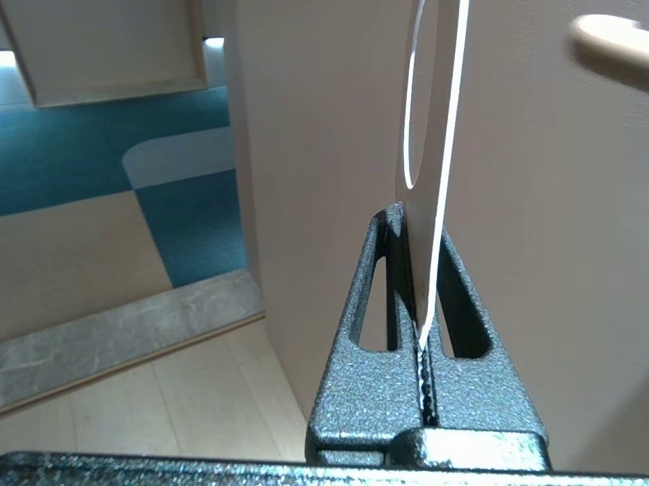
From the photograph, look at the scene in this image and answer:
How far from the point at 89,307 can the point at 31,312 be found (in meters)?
0.158

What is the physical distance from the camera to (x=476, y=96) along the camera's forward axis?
0.289 metres

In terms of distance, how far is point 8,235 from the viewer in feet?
5.451

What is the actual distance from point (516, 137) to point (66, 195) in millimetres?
2009

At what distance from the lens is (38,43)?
7.953 ft

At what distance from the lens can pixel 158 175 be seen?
2.038 m

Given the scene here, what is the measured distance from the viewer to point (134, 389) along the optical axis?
1.174m

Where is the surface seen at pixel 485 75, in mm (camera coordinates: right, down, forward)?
(104, -109, 275)

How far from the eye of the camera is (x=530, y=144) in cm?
25.5

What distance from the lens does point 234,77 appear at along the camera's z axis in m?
1.005

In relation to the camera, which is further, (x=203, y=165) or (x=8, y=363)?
(x=203, y=165)

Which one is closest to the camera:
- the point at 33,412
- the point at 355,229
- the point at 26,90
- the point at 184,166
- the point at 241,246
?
the point at 355,229

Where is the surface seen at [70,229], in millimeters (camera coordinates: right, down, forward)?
(-940, -49, 1699)

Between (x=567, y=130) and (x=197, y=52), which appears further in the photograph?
(x=197, y=52)

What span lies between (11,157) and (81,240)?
0.835 meters

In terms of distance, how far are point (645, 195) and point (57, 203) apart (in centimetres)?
205.0

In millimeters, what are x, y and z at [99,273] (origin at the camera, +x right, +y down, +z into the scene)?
(-746, 102, 1513)

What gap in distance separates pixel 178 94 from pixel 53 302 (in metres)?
1.816

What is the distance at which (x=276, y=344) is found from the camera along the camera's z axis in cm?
122.4

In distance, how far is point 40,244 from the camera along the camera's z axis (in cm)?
162.9

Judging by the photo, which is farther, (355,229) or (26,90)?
(26,90)

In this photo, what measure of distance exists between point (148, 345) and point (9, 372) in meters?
0.328

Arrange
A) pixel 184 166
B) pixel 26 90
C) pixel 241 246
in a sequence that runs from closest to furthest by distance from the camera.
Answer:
pixel 241 246
pixel 184 166
pixel 26 90
